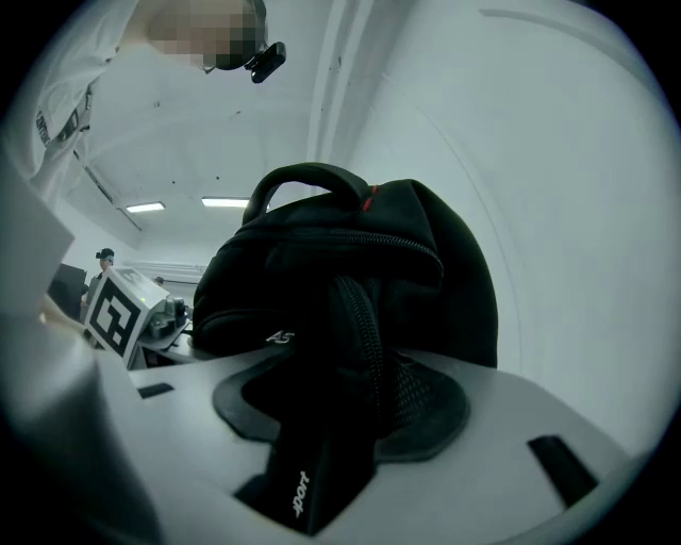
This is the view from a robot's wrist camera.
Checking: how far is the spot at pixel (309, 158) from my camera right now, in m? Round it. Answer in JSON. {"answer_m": 1.6}
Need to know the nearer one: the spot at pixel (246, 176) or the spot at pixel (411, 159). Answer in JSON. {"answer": "spot at pixel (411, 159)"}
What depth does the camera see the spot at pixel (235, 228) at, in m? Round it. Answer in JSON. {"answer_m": 3.3}
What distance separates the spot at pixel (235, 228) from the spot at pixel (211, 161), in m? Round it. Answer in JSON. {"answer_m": 1.7}
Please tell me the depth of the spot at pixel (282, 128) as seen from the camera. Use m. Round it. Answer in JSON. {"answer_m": 1.6}
